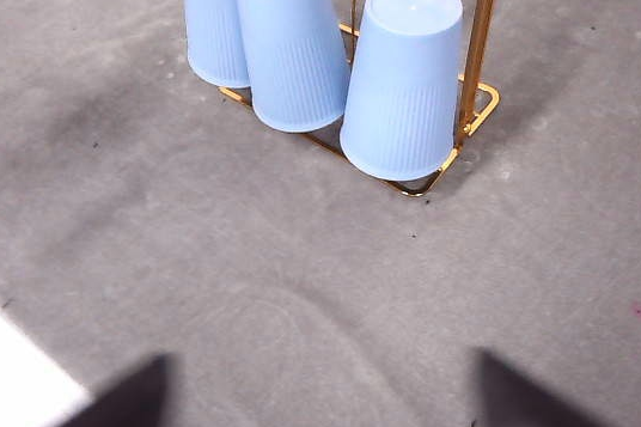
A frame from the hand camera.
Does the cups at (402,83) lie on the left-hand or right-hand side of the gripper?
Right.
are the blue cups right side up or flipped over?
The blue cups are upside down, with their rims facing down.
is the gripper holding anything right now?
no, nothing between the fingers
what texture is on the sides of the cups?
fine vertical ridges
vertical gripper-frame offset to the cups at (402,83)? A rough figure will do.
4 cm up.
